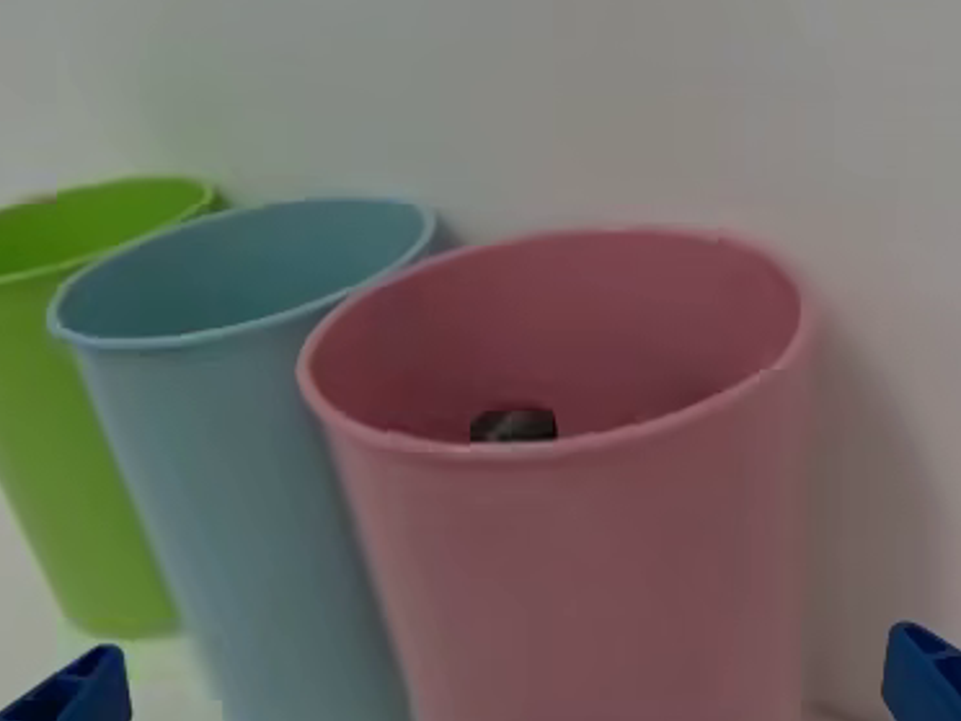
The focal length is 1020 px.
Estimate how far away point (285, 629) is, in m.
0.422
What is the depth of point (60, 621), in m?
0.576
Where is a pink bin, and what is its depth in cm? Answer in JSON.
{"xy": [603, 629], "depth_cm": 29.0}
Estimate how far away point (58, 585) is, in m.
0.559
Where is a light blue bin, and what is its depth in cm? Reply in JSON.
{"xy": [254, 474], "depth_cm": 38.5}
